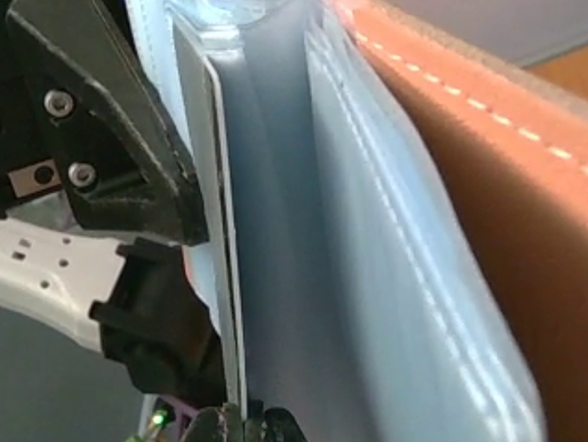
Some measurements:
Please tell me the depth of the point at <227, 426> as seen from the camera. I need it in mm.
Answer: Close to 84 mm.
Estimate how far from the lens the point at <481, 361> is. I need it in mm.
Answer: The point at <481, 361> sits about 64 mm away.
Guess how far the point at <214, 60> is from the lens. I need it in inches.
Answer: Depth: 3.5 in.
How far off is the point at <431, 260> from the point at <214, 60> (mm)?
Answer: approx 39 mm
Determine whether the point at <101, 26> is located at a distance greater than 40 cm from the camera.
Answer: No
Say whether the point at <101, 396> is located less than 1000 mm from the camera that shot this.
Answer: Yes
